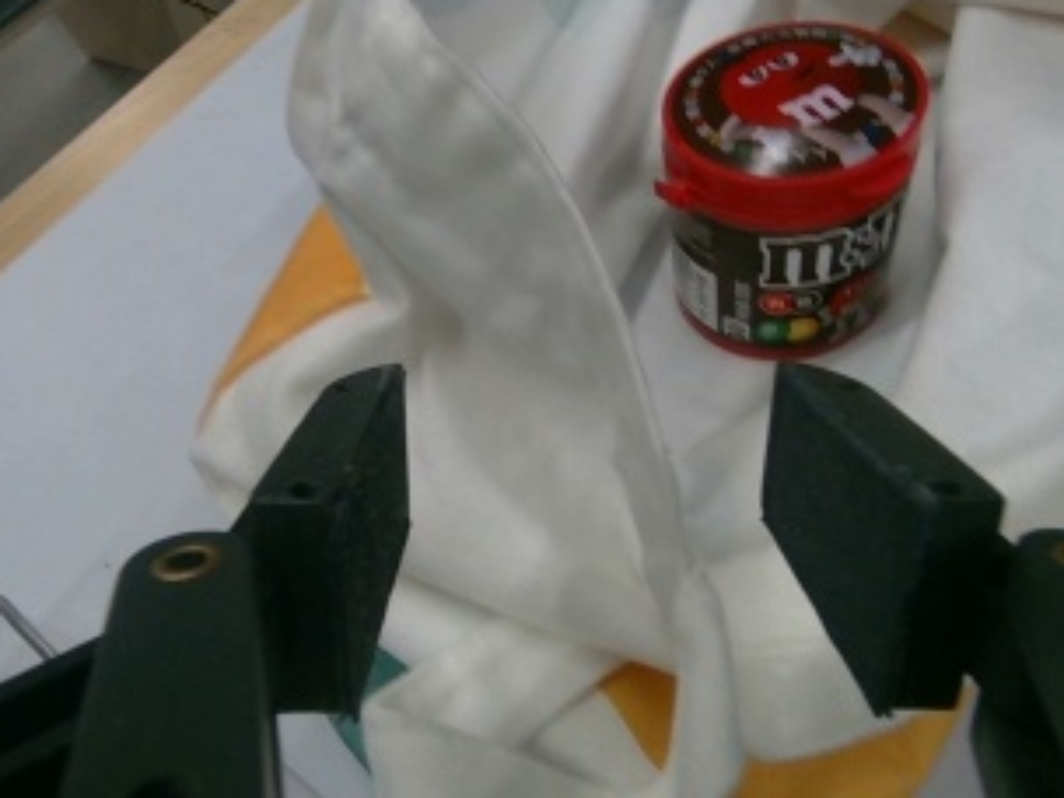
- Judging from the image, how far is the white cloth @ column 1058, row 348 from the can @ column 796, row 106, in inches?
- approx. 3.1 inches
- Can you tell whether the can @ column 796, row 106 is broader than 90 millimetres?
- no
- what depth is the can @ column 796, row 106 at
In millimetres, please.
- approx. 184 millimetres
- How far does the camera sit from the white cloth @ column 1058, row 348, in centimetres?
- approx. 16.1 centimetres
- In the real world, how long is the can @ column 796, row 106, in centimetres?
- approx. 9.1 centimetres
